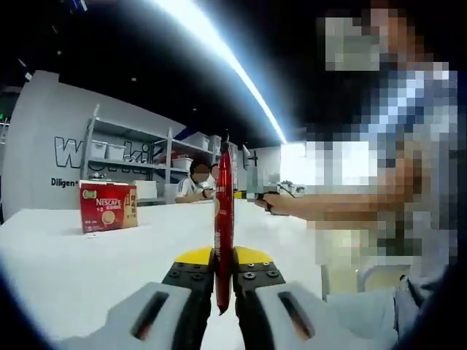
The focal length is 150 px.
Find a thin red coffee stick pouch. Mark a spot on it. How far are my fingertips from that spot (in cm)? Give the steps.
Where the fingertips would meet: pixel (224, 236), depth ≈ 12.4 cm
Thin red coffee stick pouch: pixel (224, 187), depth ≈ 10.8 cm
Ahead = object depth - fingertip depth = 10.8 - 12.4 = -1.6 cm
Right of the fingertips ≈ 0.0 cm
Down from the fingertips ≈ -4.3 cm
Straight-line distance = sqrt(ahead^2 + right^2 + down^2) = sqrt((-1.6)^2 + 0.0^2 + (-4.3)^2) = 4.6 cm
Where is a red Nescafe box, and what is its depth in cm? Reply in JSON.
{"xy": [107, 203], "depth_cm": 42.5}
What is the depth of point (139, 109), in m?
2.61
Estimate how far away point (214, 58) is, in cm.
181.7
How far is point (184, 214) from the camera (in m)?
0.90
